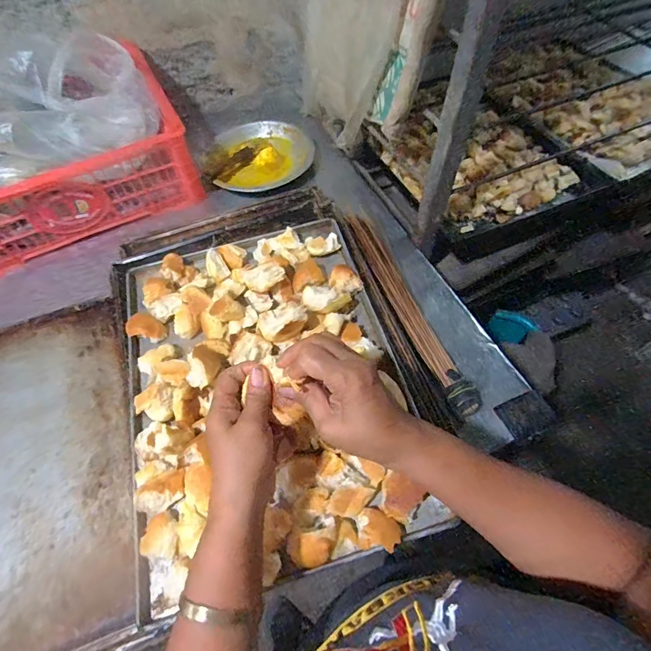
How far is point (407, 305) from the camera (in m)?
0.562
